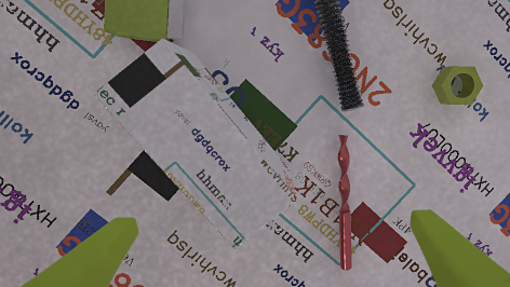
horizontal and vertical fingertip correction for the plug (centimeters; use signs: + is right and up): [-8.4, 5.9]
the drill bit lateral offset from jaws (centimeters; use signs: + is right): 4.2
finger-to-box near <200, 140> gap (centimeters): 6.9
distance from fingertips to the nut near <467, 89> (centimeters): 18.5
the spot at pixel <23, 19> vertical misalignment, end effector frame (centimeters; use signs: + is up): 5.2
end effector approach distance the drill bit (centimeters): 10.5
